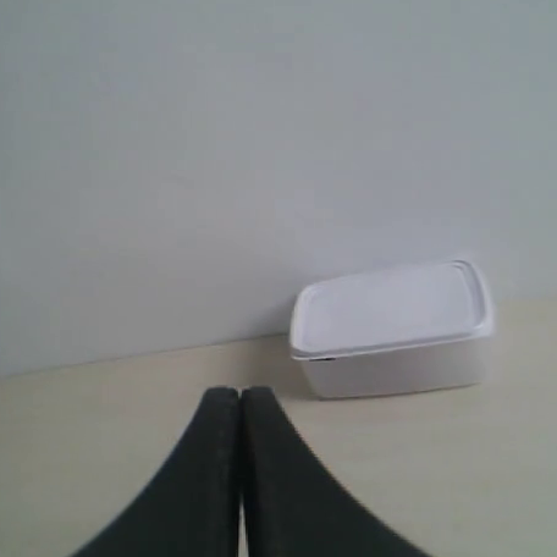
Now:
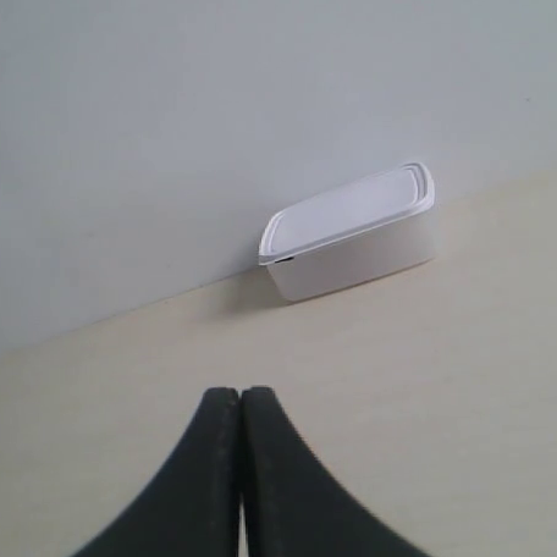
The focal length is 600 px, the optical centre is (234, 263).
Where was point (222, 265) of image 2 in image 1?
[241, 327]
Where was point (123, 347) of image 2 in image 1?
[129, 406]
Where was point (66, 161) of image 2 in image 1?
[88, 203]
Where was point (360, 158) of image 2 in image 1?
[409, 247]
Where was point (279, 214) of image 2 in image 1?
[310, 289]
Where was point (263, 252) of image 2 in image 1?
[296, 342]
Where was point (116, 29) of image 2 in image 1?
[163, 80]
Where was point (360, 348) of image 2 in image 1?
[402, 487]
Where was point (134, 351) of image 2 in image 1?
[141, 415]
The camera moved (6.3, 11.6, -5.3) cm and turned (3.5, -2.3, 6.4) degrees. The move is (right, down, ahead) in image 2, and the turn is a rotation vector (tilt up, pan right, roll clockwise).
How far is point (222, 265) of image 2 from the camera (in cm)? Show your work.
Same point in image 1: (241, 327)
Lens distortion: small
With the camera's turn undone = (241, 327) rotated by (-3.5, 2.3, -6.4) degrees = (274, 362)
Disparity in y = 362 - 265 = 97 px
Pixels from centre = 362 - 263 = 99 px
Depth = (focal length × move down - pixels from centre × move ahead) / disparity = (600 × 11.6 - 99 × (-5.3)) / 97 = (6960 - (-524.7)) / 97 = 7484.7 / 97 = 77.2 cm
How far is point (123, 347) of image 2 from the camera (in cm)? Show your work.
Same point in image 1: (129, 406)
Lens distortion: small
With the camera's turn undone = (129, 406) rotated by (-3.5, 2.3, -6.4) degrees = (171, 454)
Disparity in y = 454 - 347 = 107 px
Pixels from centre = 454 - 263 = 191 px
Depth = (focal length × move down - pixels from centre × move ahead) / disparity = (600 × 11.6 - 191 × (-5.3)) / 107 = (6960 - (-1012.3)) / 107 = 7972.3 / 107 = 74.5 cm
